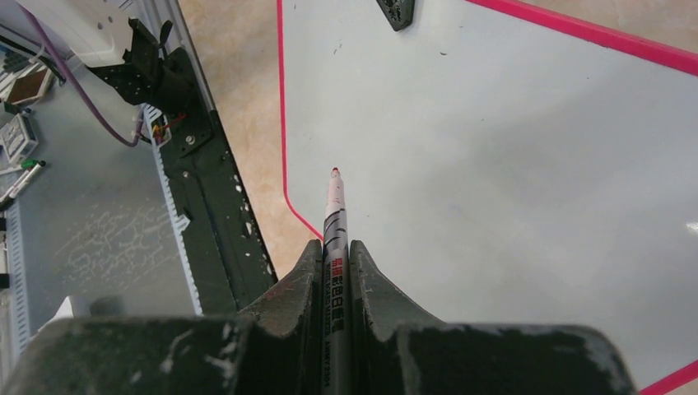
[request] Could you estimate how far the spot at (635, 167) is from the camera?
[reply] 6.7 inches
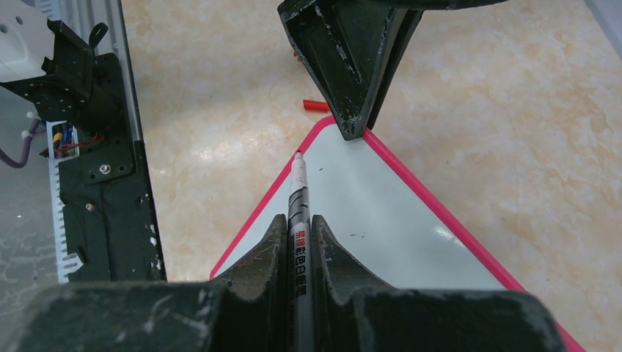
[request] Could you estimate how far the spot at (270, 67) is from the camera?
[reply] 18.7 inches
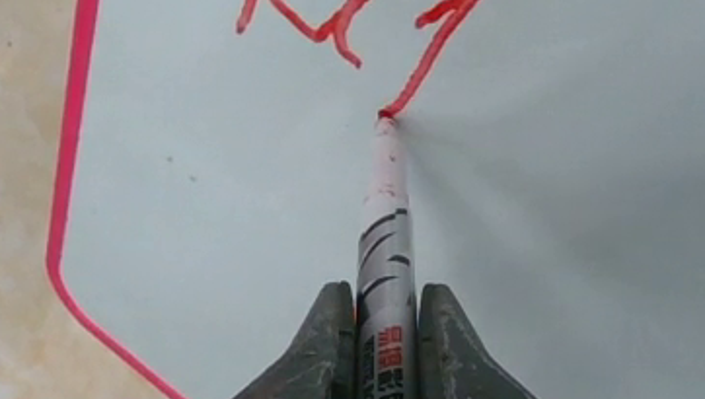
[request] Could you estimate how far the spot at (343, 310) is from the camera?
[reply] 4.9 inches
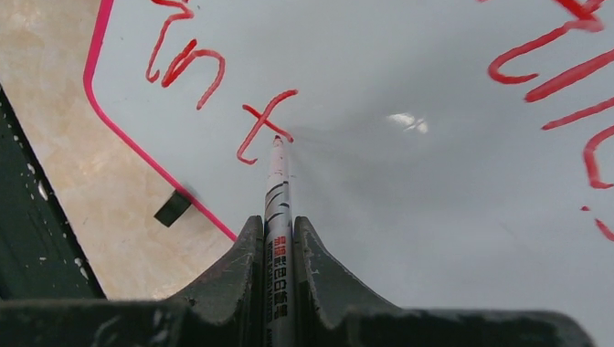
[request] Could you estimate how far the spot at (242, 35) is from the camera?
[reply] 6.8 inches
